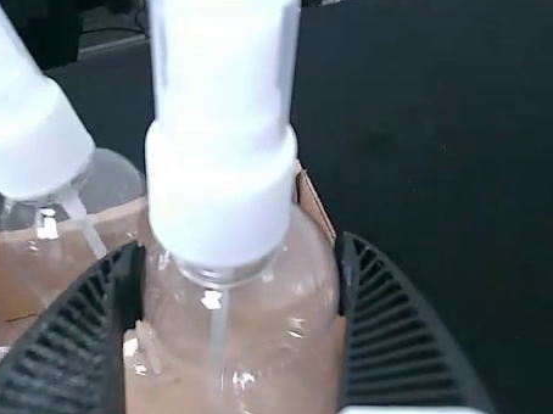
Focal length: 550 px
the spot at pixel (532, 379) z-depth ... 7.8 inches
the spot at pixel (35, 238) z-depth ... 5.0 inches
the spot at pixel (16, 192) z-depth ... 4.6 inches
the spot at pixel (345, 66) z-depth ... 11.8 inches
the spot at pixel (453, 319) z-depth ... 8.4 inches
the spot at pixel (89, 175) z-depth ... 5.0 inches
